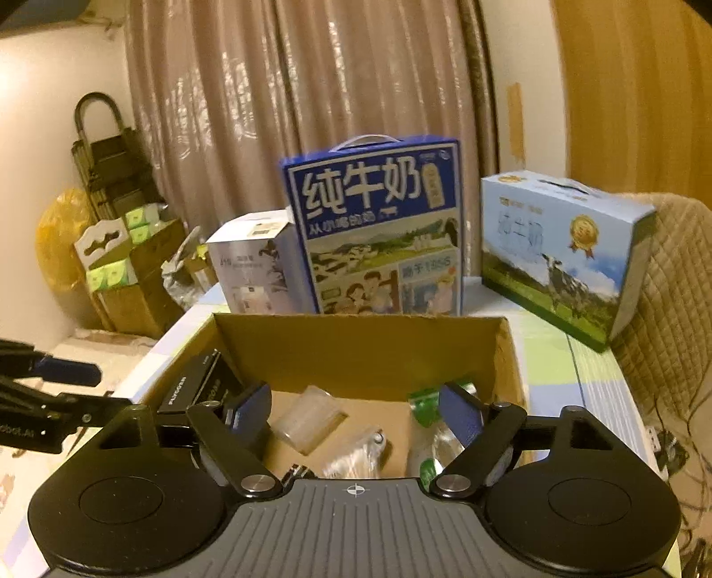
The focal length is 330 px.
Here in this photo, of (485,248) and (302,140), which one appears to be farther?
(302,140)

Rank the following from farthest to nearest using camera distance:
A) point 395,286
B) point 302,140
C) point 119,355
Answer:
point 302,140
point 119,355
point 395,286

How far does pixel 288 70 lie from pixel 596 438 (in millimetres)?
1562

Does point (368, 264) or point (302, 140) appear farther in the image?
point (302, 140)

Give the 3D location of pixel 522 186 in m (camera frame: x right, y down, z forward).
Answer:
(0.251, -0.183, 0.433)

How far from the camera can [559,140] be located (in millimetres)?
479

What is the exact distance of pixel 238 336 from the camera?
387 mm

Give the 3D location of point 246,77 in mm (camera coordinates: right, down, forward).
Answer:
(-503, -1064, 1206)

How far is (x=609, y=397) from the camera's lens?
1.055 ft

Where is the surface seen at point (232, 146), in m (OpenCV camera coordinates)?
(-0.604, -0.797, 1.430)

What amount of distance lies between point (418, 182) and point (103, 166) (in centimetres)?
182.6

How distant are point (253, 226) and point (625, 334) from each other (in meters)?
0.703

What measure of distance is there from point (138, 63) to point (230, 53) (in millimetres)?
725

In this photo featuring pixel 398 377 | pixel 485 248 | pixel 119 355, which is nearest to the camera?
pixel 398 377

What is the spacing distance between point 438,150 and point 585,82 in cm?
34.8

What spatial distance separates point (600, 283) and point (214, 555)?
0.473 metres

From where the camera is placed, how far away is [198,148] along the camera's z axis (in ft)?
4.804

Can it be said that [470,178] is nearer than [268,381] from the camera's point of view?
No

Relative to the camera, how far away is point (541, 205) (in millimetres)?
405

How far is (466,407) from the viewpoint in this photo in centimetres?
10.2

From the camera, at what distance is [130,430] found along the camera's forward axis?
0.228ft

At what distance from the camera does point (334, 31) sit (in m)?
1.024

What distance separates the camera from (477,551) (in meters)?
0.039
